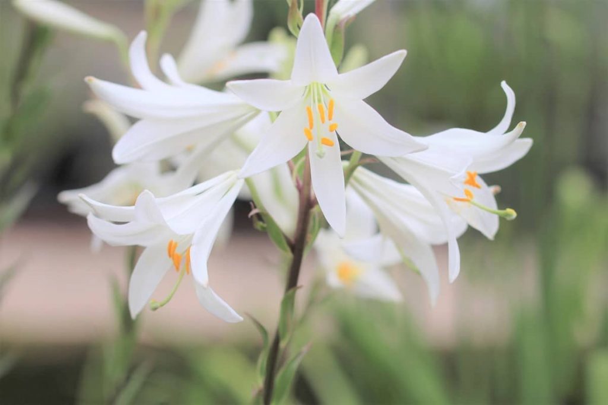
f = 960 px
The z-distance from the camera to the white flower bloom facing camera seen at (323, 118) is 37 centimetres.
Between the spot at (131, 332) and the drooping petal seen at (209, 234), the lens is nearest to the drooping petal seen at (209, 234).
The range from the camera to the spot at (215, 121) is 39 centimetres.
